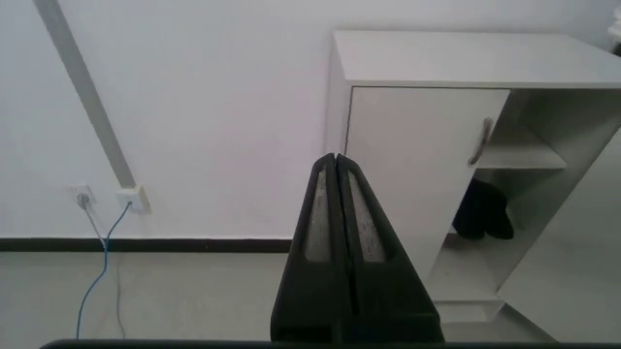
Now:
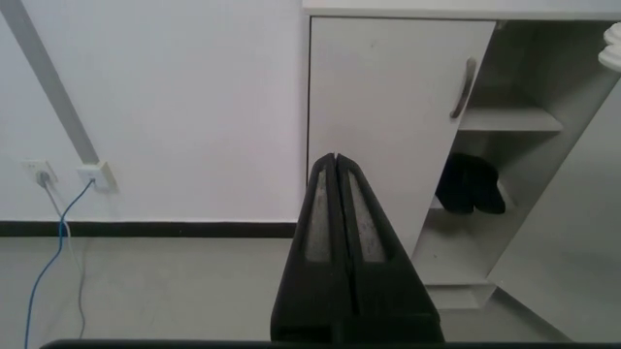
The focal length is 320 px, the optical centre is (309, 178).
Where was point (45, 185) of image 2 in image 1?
[85, 207]
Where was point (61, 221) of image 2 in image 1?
[99, 238]
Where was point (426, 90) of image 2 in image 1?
[447, 142]
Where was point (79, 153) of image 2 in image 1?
[118, 179]
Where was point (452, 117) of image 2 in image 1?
[470, 163]
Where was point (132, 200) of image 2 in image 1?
[164, 219]
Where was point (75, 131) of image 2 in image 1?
[117, 159]
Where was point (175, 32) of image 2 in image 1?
[214, 75]
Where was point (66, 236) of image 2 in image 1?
[105, 251]
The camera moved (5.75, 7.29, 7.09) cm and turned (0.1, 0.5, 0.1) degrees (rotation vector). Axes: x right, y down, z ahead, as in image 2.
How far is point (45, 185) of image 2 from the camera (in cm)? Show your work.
Match in image 1: (85, 207)
Lens distortion: small
Corrected for the turn = (85, 207) rotated by (-0.1, -0.5, -0.1) degrees = (81, 208)
Parallax in x = 81 - 45 = 36 px
Pixels from centre = 81 - 309 = -228 px
Depth = (focal length * move right - pixels from centre * move ahead) / parallax = (320 * 5.75 - (-228) * 7.09) / 36 = (1840 - (-1616.52)) / 36 = 3456.52 / 36 = 96.0 cm
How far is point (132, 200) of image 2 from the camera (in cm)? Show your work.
Match in image 1: (164, 219)
Lens distortion: small
Corrected for the turn = (164, 219) rotated by (-0.1, -0.5, -0.1) degrees = (161, 220)
Parallax in x = 161 - 132 = 29 px
Pixels from centre = 161 - 309 = -148 px
Depth = (focal length * move right - pixels from centre * move ahead) / parallax = (320 * 5.75 - (-148) * 7.09) / 29 = (1840 - (-1049.32)) / 29 = 2889.32 / 29 = 99.6 cm
